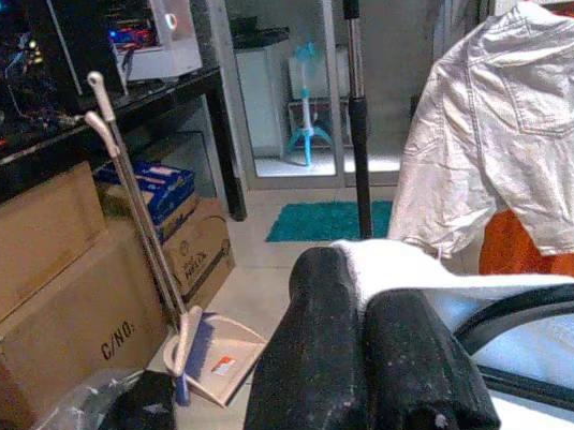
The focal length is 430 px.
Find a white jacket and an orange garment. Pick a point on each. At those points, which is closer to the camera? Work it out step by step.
White jacket: pixel (534, 122), depth ≈ 77.9 cm
Orange garment: pixel (509, 251), depth ≈ 100.9 cm
Depths: 77.9 < 100.9
Closer to the camera: white jacket
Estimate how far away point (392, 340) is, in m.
0.068
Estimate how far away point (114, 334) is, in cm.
105.5
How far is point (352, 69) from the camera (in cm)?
67.1
